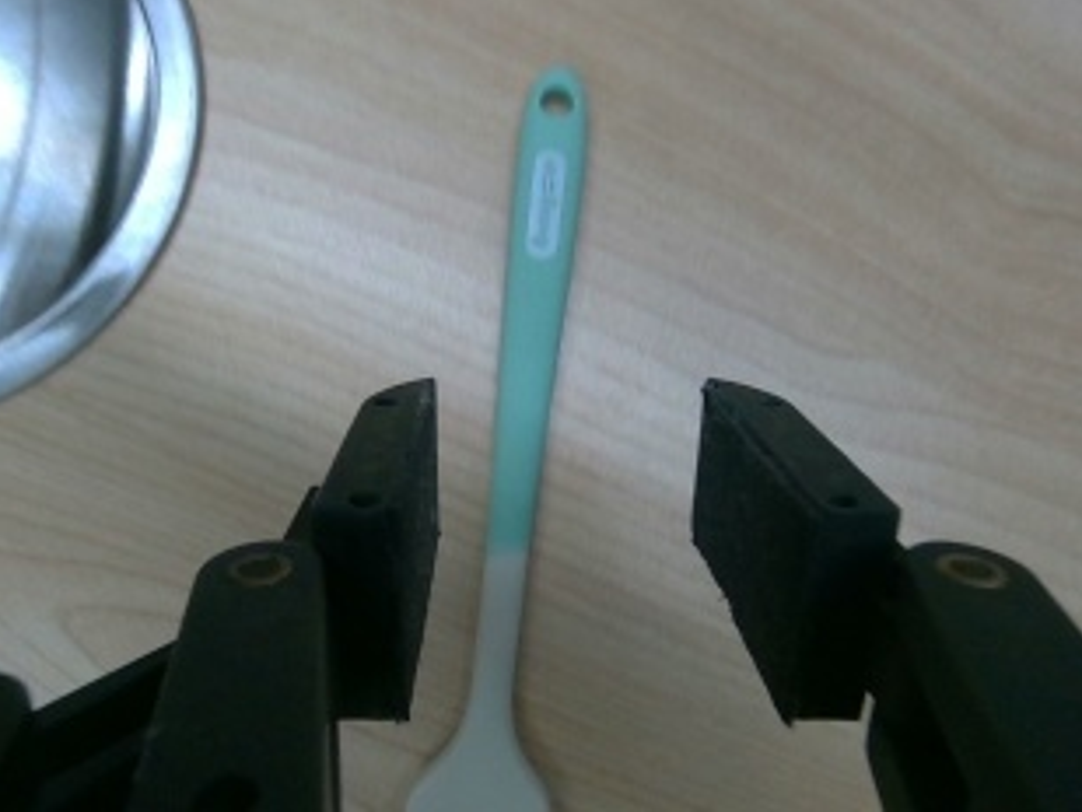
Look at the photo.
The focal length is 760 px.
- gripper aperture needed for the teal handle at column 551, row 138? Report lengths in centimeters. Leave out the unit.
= 1.3
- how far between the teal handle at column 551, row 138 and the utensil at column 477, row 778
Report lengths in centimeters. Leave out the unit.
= 14.4
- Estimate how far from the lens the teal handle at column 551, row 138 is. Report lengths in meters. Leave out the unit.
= 0.173
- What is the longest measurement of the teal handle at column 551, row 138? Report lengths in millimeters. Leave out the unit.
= 110
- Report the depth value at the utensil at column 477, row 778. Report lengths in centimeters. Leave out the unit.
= 16.6
